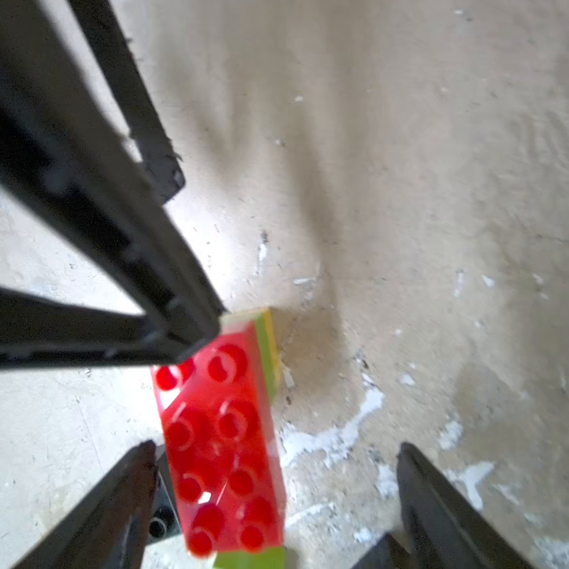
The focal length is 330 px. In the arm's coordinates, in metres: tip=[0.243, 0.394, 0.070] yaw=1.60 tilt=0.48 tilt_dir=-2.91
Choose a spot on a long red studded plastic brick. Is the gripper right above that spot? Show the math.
Long red studded plastic brick: at (212, 396)
Going straight down, the gripper lands at: (272, 458)
Error right in the image ≈ -0.018 m
Error up in the image ≈ 0.018 m
Image right, in the arm's axes = (cos(yaw), sin(yaw)) = (cos(1.60), sin(1.60)) = (-0.029, 1.000)
Image up, in the arm's axes = (-sin(yaw), cos(yaw)) = (-1.000, -0.029)
Move = error right * image right + error up * image up = -0.018 * (-0.029, 1.000) + 0.018 * (-1.000, -0.029) = (-0.017, -0.019) m
New position = tip + move = (0.243, 0.394) + (-0.017, -0.019) = (0.226, 0.375) m
Length of the move = sqrt((-0.017)^2 + (-0.019)^2) = 0.025 m
Lined up (within 0.02 m)? 0.025 >= 0.02, so no
